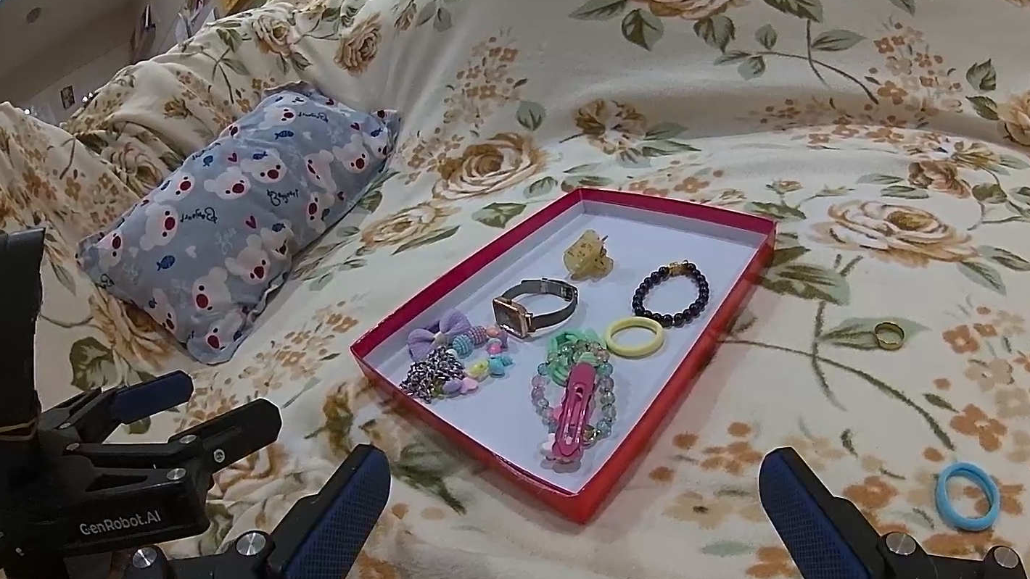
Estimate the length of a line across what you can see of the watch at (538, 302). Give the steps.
True span ≈ 6.7 cm
Opposite edges: (496, 319), (576, 288)
Span in pixels = √((576 - 496)² + (319 - 288)²) = 86 px
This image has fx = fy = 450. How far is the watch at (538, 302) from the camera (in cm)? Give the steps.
Distance from the camera = focal length × true span / span in pixels = 450 × 6.7 / 86 = 35.1 cm
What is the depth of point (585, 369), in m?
0.252
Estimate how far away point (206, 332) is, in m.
0.455
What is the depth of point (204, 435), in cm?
11.7
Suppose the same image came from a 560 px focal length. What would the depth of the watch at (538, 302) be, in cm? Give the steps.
Distance from the camera = focal length × true span / span in pixels = 560 × 6.7 / 86 = 43.6 cm
